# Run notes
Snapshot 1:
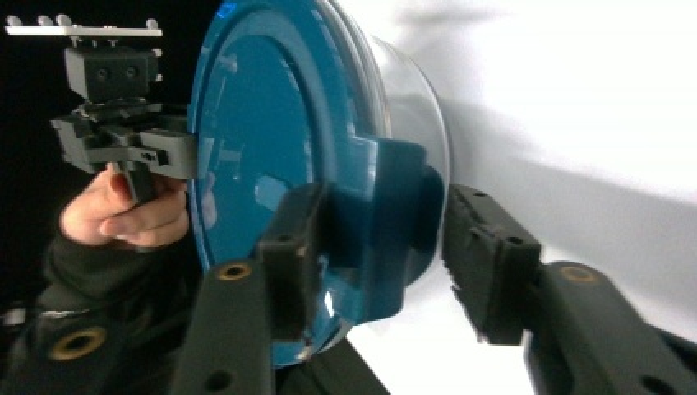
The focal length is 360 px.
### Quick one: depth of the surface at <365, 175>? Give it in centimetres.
About 10.1 centimetres

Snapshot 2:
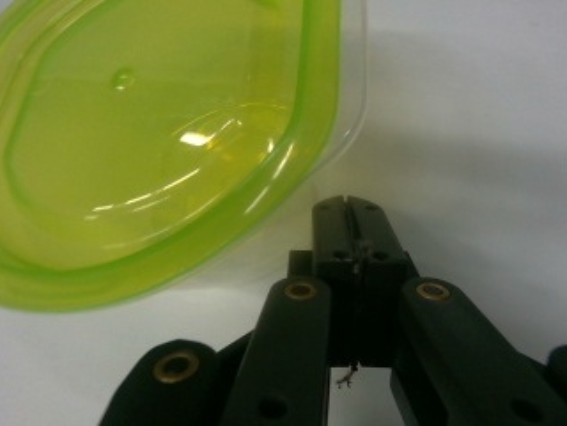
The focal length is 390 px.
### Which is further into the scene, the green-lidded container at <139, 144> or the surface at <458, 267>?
The green-lidded container at <139, 144>

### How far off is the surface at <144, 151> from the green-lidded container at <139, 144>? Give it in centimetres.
About 0.6 centimetres

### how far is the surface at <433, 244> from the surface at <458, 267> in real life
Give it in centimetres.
About 1.0 centimetres

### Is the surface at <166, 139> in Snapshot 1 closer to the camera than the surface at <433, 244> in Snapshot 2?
No

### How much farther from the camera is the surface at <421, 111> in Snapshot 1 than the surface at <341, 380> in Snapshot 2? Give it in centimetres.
7.5 centimetres

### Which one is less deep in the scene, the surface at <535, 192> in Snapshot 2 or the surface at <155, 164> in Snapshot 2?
The surface at <535, 192> in Snapshot 2

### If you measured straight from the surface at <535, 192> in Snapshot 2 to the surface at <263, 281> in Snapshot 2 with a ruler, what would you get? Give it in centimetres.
About 8.4 centimetres

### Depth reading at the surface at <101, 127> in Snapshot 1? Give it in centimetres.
About 22.6 centimetres

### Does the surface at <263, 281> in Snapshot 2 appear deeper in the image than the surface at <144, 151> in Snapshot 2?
No

